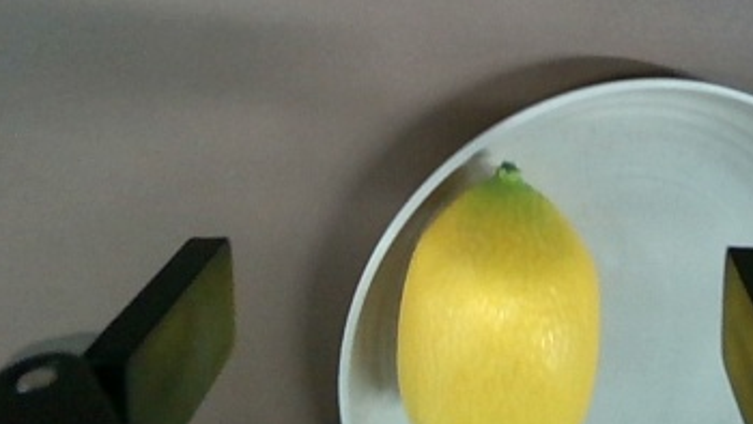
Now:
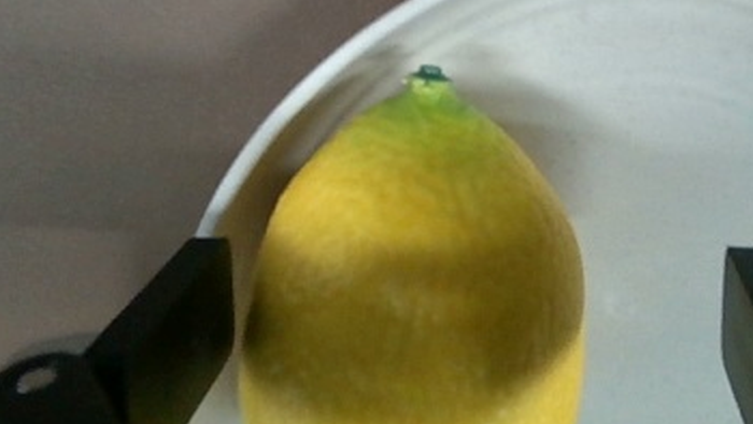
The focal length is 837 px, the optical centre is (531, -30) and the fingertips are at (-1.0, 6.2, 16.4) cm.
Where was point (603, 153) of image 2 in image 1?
[604, 224]
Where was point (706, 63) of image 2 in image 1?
[669, 159]
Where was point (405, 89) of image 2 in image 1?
[495, 176]
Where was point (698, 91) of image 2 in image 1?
[663, 178]
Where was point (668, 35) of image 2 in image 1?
[645, 142]
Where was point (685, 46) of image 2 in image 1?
[656, 148]
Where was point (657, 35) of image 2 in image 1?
[639, 142]
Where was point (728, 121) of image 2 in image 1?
[682, 198]
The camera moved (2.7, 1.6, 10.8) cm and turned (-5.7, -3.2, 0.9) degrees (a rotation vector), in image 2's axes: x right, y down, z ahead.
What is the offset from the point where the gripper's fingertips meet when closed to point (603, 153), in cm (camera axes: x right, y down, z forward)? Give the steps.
Match in image 1: (604, 224)
Lens distortion: small
With the camera's turn undone = (604, 224) rotated by (5.7, 3.2, -0.9) degrees = (652, 135)
Shift in x = 652 − 603 = 49 px
Pixels from centre = 652 − 531 = 121 px
Depth = (focal length × move right − pixels from centre × move ahead) / shift = (837 × 2.7 − 121 × 10.8) / 49 = (2259.9 − 1306.8) / 49 = 953.1 / 49 = 19.5 cm
Right of the camera = (x − centre x) × depth / focal length = (603 − 531) × 19.5 / 837 = 1.7 cm
Down from the camera = (y − centre y) × depth / focal length = (153 − (-30)) × 19.5 / 837 = 4.3 cm
From the fingertips = (right, down, depth) − fingertips = (1.7, 4.3, 19.5) − (-1.0, 6.2, 16.4) = (2.7, -1.9, 3.1) cm
Would closing now pinch that exact spot? no
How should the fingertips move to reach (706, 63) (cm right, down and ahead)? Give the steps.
Match in image 1: (669, 159)
Lens distortion: small, but the point shifts too little to triangulate reliably
Depth by eye ≈ 18.4 cm
Right of the camera = (x − centre x) × depth / focal length = (706 − 531) × 18.4 / 837 = 3.8 cm
Down from the camera = (y − centre y) × depth / focal length = (63 − (-30)) × 18.4 / 837 = 2.0 cm
From the fingertips = (right, down, depth) − fingertips = (3.8, 2.0, 18.4) − (-1.0, 6.2, 16.4) = (4.8, -4.2, 2.0) cm
Would closing now pinch that exact spot? no
